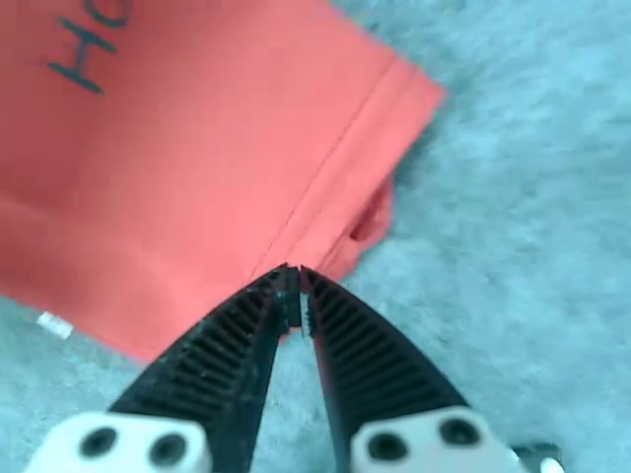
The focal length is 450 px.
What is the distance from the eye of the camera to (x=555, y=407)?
0.211m

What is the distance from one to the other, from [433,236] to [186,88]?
0.105m

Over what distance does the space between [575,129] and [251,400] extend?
0.135 meters

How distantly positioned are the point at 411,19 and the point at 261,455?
0.221 meters

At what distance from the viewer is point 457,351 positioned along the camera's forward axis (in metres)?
0.199

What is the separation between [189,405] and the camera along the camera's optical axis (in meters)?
0.084

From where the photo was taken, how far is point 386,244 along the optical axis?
0.177m

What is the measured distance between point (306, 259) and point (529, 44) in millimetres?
103

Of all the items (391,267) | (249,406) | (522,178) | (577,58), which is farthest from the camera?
(391,267)

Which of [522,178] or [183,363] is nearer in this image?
[183,363]

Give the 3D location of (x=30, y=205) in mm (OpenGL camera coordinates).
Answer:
(-109, 9, -175)

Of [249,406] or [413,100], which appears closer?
[249,406]

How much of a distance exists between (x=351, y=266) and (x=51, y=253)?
0.121 meters

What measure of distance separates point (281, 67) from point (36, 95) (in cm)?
8.7

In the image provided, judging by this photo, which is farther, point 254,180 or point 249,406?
point 254,180

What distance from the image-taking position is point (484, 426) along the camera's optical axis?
7.6 cm

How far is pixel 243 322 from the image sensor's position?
109mm

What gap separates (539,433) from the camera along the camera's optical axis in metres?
0.220

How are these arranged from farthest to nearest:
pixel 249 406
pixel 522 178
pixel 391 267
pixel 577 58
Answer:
pixel 391 267, pixel 522 178, pixel 577 58, pixel 249 406

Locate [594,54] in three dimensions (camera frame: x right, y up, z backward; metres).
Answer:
(0.089, 0.055, -0.140)

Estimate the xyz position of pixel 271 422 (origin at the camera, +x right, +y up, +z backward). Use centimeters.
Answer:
(-2.0, -9.8, -22.9)

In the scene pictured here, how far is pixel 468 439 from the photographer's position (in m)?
0.075

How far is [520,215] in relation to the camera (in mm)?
168
